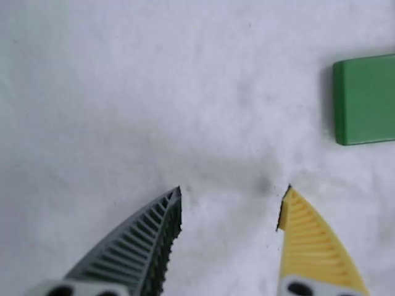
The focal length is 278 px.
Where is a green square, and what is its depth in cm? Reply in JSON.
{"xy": [364, 100], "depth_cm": 11.5}
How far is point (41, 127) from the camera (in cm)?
13.2
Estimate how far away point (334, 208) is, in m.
0.133
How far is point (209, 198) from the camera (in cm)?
13.5
